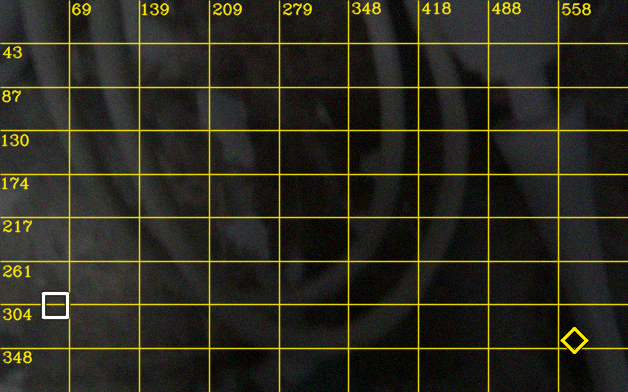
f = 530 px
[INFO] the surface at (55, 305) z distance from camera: 10.4 cm.
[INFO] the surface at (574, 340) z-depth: 11.2 cm.
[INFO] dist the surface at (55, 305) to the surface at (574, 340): 10.7 cm.
